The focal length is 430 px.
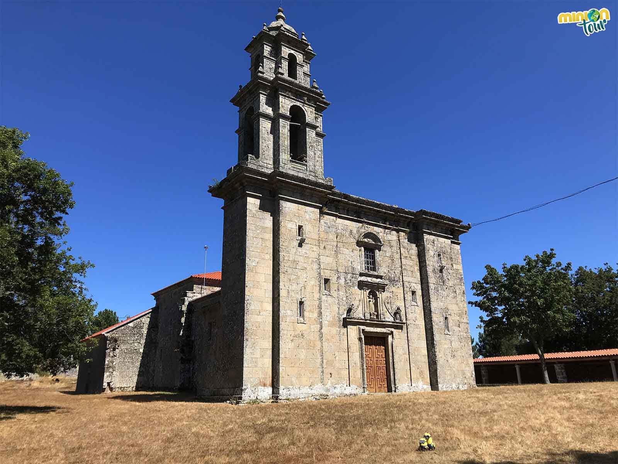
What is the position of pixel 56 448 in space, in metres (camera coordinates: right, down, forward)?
(-6.47, 5.55, 11.12)

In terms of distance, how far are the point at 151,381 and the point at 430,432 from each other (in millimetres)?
27130

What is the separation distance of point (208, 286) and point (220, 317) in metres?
13.3

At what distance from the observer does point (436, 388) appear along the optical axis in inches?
927

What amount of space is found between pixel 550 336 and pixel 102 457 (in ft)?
118

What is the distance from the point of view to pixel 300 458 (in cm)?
1006

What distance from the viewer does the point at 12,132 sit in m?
17.4

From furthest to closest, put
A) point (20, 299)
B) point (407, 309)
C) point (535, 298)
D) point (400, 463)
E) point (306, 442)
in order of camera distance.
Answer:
point (535, 298), point (407, 309), point (20, 299), point (306, 442), point (400, 463)

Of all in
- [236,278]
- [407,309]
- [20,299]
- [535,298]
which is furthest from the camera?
[535,298]

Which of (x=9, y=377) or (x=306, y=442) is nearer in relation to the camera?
(x=306, y=442)

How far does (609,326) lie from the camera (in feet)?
140

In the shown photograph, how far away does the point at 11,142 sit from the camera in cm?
1731

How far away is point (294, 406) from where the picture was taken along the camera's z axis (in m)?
16.4

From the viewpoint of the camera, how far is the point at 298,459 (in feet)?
32.6

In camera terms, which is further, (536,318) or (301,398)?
(536,318)

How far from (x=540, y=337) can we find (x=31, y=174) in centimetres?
3218

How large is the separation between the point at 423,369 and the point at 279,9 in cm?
2276

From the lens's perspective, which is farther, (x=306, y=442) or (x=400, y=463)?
(x=306, y=442)

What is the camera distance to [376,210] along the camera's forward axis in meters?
25.2

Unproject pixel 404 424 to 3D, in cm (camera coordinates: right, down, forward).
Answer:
(281, 564, 1269)

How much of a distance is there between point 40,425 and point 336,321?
12720mm

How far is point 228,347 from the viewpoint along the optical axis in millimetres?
19312

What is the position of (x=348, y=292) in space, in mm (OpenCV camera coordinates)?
(2056, 3190, 22719)
